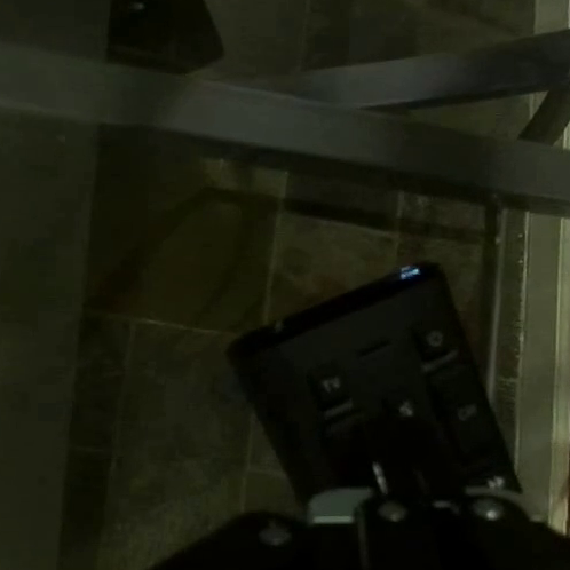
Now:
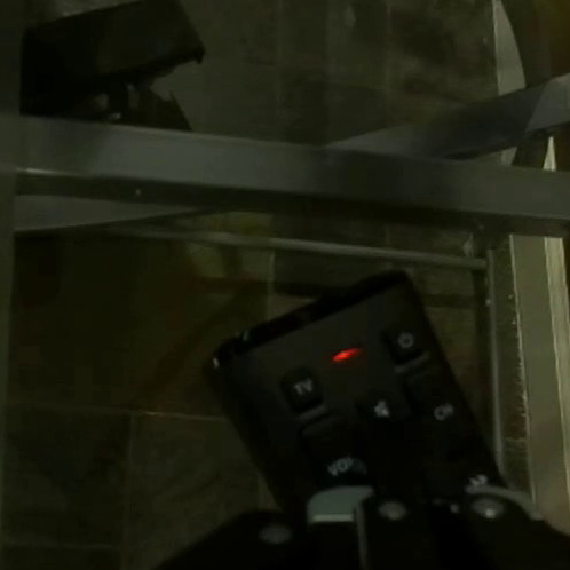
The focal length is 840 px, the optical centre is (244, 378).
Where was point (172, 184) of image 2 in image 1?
[246, 145]
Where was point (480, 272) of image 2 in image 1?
[493, 209]
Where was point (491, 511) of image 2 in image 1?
on the gripper
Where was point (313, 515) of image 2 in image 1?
on the gripper
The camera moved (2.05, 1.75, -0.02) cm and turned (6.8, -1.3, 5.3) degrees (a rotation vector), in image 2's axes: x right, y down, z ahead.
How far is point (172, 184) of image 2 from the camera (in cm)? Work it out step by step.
Same point in image 1: (246, 145)
Lens distortion: small
Corrected for the turn = (246, 145) rotated by (-6.8, 1.3, -5.3) degrees = (248, 249)
Disparity in x = 248 - 172 = 76 px
Pixels from centre = 248 - 244 = 4 px
Depth = (focal length * move right - pixels from centre * move ahead) / disparity = (840 * 2.05 - 4 * (-0.02)) / 76 = (1722 - (-0.08)) / 76 = 1722.08 / 76 = 22.7 cm
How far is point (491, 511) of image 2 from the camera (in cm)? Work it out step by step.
Same point in image 1: it moves with the camera, so can't triangulate
Estimated depth ≈ 12.7 cm
